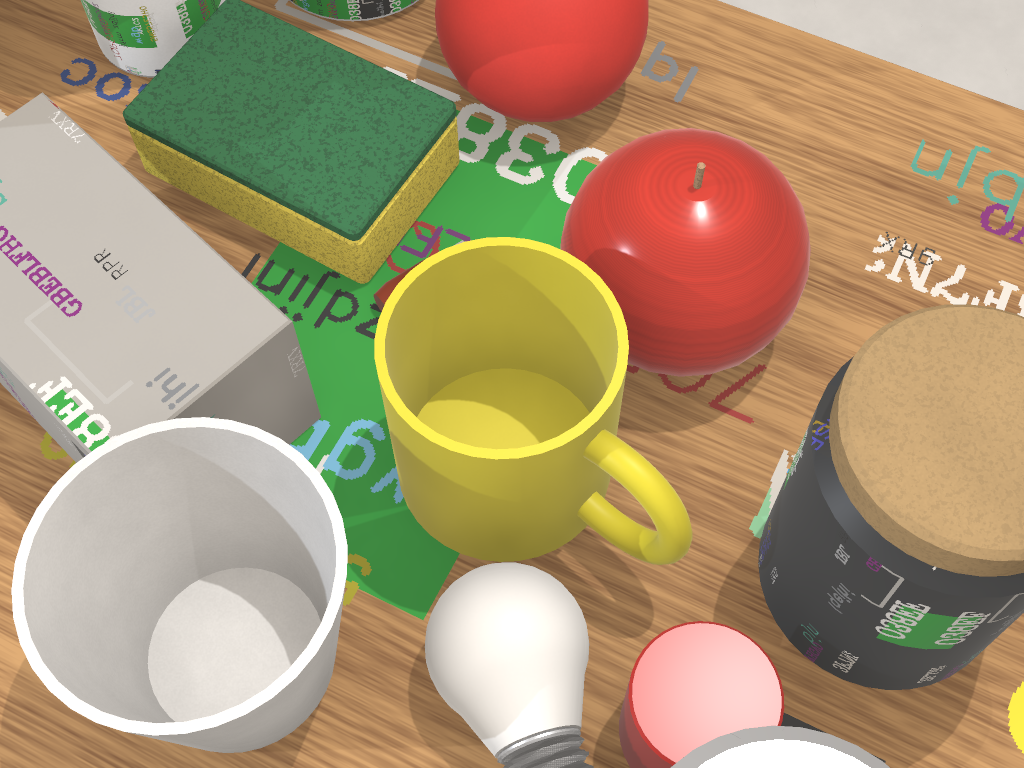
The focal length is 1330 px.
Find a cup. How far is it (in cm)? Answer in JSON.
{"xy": [186, 585], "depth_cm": 42.5}
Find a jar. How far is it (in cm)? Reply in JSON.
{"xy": [906, 503], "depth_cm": 31.9}
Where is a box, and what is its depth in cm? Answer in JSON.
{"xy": [126, 302], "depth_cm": 40.1}
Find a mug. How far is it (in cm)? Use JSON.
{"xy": [512, 384], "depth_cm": 45.9}
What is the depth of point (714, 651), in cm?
37.5
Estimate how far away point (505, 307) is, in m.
0.42
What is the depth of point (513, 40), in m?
0.46
